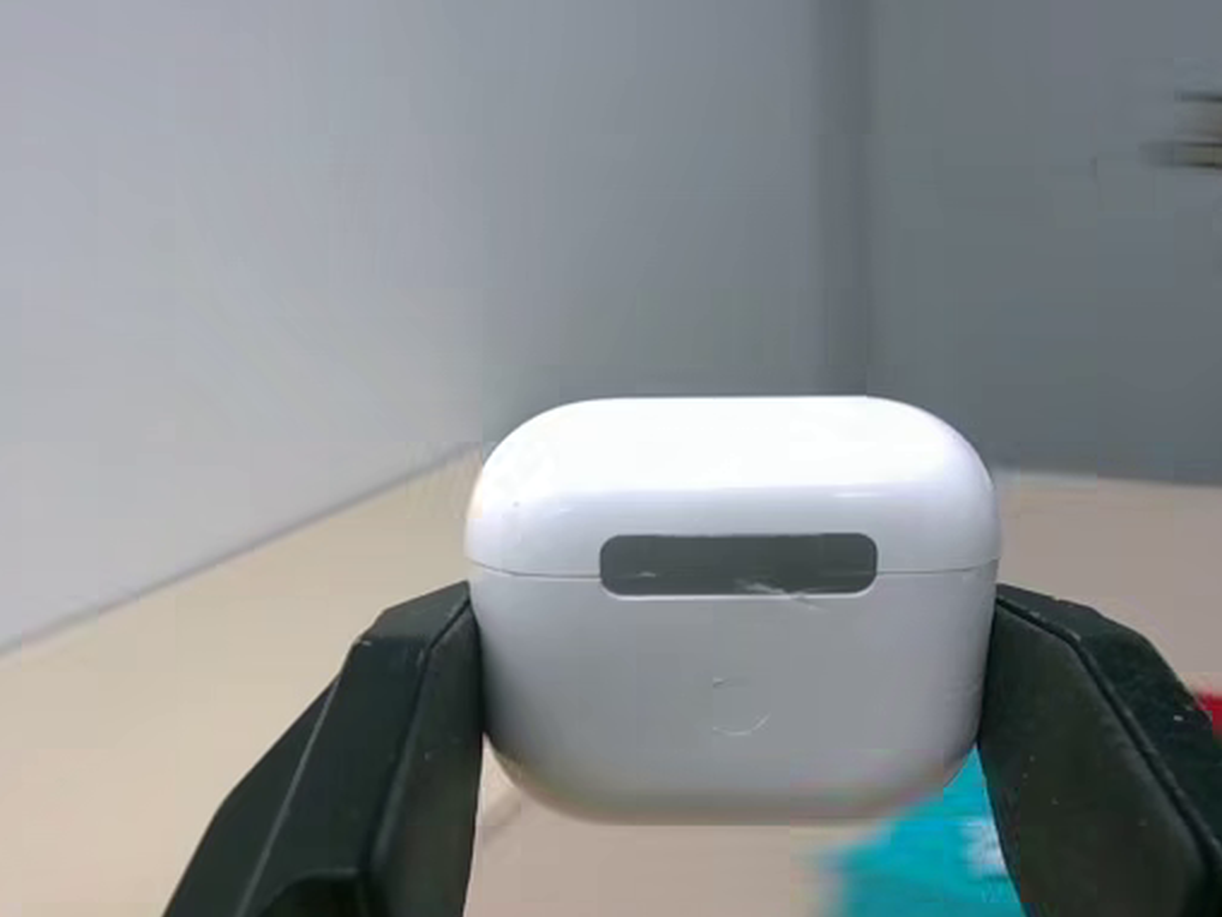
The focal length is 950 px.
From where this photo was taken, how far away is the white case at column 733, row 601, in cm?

8.3

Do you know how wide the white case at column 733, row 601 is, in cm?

4.6

